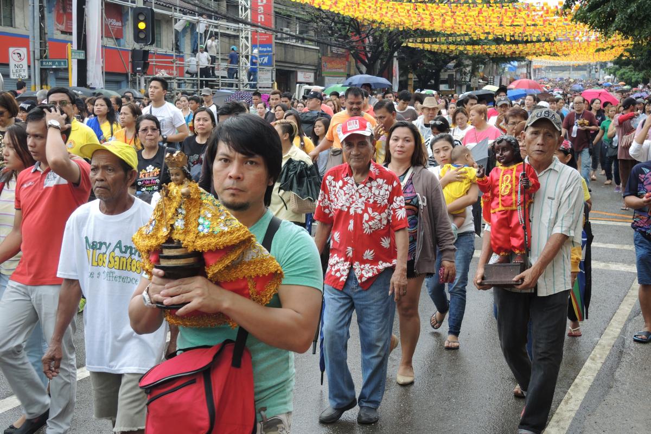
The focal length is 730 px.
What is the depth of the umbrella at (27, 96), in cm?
1316.8
